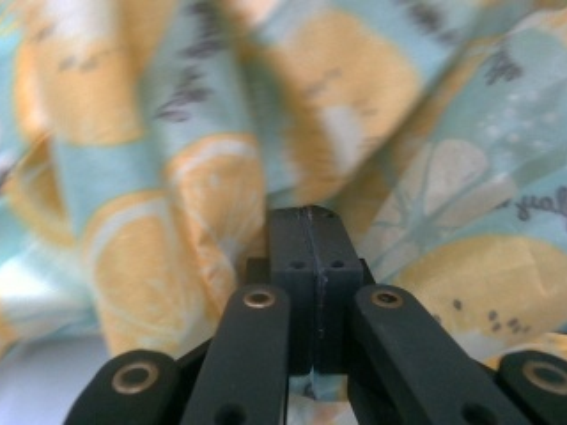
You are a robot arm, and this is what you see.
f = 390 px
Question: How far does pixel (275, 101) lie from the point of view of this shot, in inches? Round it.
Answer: ~5 inches

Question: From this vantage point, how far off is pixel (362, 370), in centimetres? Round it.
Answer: ~7 centimetres

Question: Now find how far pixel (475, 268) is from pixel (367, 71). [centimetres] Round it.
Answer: ~6 centimetres

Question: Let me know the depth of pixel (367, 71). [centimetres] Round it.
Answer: ~12 centimetres

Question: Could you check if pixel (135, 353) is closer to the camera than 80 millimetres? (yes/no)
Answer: yes

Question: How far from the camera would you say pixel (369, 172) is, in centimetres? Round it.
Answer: ~11 centimetres

